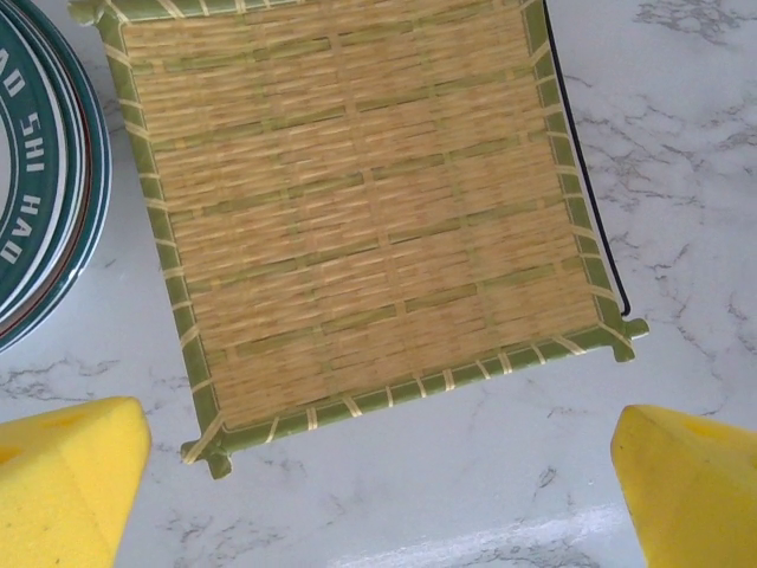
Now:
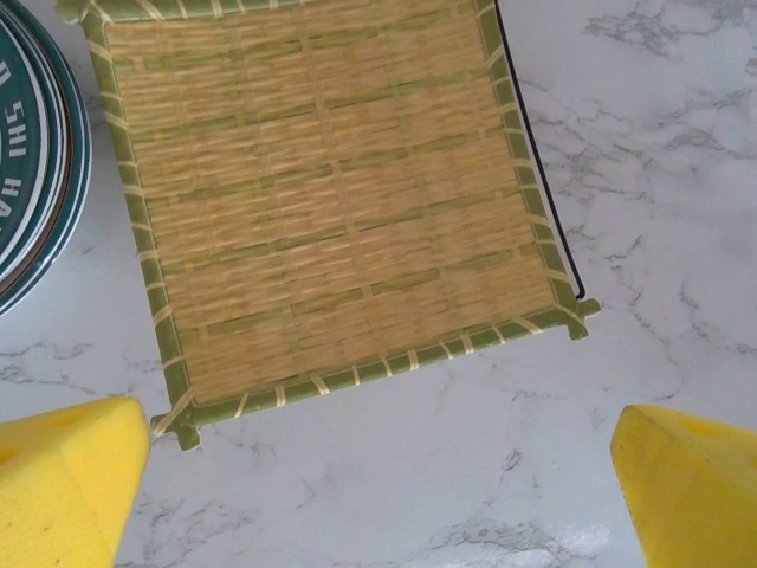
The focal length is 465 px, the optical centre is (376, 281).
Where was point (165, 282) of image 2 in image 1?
[190, 300]
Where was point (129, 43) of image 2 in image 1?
[148, 44]
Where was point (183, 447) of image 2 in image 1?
[215, 477]
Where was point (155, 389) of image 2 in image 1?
[181, 406]
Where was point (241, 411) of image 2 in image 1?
[273, 436]
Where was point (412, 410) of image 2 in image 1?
[444, 426]
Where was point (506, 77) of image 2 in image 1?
[552, 75]
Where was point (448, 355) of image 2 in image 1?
[485, 375]
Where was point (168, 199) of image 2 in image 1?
[192, 212]
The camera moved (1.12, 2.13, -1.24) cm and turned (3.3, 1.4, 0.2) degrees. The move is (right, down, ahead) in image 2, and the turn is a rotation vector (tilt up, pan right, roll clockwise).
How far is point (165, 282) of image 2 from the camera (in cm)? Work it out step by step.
Same point in image 1: (190, 300)
Lens distortion: small
Without the rotation = (190, 300) rotated by (-3.3, -1.4, -0.2) degrees = (176, 328)
Disparity in y = 328 - 282 = 46 px
Pixels from centre = 328 - 281 = 47 px
Depth = (focal length × move down - pixels from centre × move ahead) / disparity = (465 × 2.13 - 47 × (-1.24)) / 46 = (990.45 - (-58.28)) / 46 = 1048.73 / 46 = 22.8 cm
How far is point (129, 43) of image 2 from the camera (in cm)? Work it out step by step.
Same point in image 1: (148, 44)
Lens distortion: small
Without the rotation = (148, 44) rotated by (-3.3, -1.4, -0.2) degrees = (139, 75)
Disparity in y = 75 - 43 = 32 px
Pixels from centre = 75 - 281 = -206 px
Depth = (focal length × move down - pixels from centre × move ahead) / disparity = (465 × 2.13 - (-206) × (-1.24)) / 32 = (990.45 - 255.44) / 32 = 735.01 / 32 = 23.0 cm
